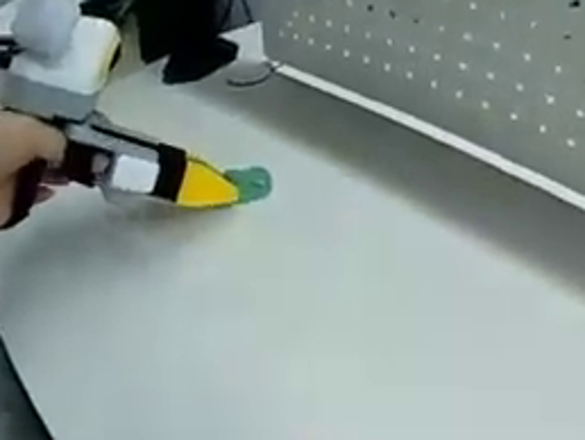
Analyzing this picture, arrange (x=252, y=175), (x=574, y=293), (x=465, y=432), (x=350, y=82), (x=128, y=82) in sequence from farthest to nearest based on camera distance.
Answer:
(x=128, y=82) > (x=350, y=82) > (x=252, y=175) > (x=574, y=293) > (x=465, y=432)

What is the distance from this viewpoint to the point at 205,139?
442mm

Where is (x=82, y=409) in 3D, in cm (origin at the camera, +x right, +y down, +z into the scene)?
(-12.9, 10.0, 24.4)

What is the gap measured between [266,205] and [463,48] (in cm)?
19.3

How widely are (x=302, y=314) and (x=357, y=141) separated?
0.622 ft

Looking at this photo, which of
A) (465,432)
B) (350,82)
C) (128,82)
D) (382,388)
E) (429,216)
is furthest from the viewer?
(128,82)

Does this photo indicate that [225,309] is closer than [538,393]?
No

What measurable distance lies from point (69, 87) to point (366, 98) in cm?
28.9

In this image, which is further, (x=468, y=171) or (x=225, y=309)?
(x=468, y=171)

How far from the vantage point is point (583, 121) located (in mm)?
289

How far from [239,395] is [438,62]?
0.963 ft

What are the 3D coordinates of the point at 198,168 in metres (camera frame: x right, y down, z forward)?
(-0.065, -0.034, 0.321)

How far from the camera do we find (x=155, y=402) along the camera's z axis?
9.54 inches

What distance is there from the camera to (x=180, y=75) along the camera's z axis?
550 mm

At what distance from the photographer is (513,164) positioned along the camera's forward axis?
1.177 ft

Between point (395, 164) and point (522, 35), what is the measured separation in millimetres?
144

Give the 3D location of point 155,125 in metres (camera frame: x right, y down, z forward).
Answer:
(-0.146, -0.095, 0.476)

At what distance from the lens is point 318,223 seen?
1.103 feet

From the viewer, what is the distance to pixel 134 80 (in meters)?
0.583

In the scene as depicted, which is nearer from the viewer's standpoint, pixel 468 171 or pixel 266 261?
pixel 266 261

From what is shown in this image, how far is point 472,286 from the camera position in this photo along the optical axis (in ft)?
0.904

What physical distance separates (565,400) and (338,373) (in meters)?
0.122

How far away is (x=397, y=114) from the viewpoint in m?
0.433
